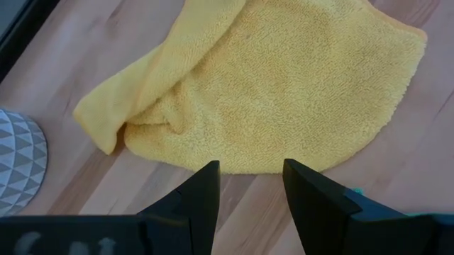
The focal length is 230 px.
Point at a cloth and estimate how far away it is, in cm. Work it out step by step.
Position in the image: (284, 93)
Endpoints: (96, 87), (407, 87)
Apparent size = 407 − 96 = 311 px
True size ≈ 30.1 cm
Depth = focal length × true size / apparent size = 230 × 30.1 / 311 = 22.3 cm
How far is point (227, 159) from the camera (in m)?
0.213
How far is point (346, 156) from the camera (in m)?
0.189
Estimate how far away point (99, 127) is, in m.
0.246
